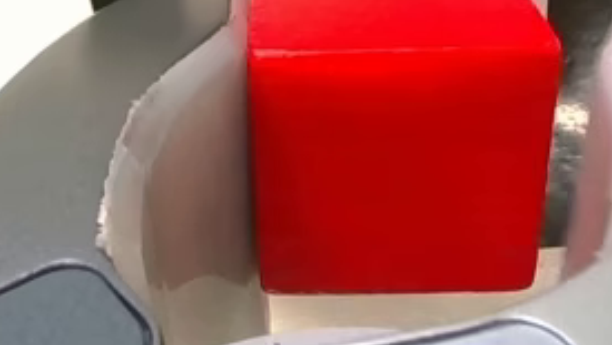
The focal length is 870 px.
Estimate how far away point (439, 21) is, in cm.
11.5
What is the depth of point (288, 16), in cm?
11.8
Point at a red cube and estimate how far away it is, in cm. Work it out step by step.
Location: (403, 65)
Edge pixels: (253, 123), (553, 117)
Apparent span = √((553 − 253)² + (123 − 117)²) = 300 px
Actual span ≈ 3.8 cm
Distance from the camera = focal length × actual span ÷ apparent span = 870 × 3.8 ÷ 300 = 11.0 cm
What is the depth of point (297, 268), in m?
0.12
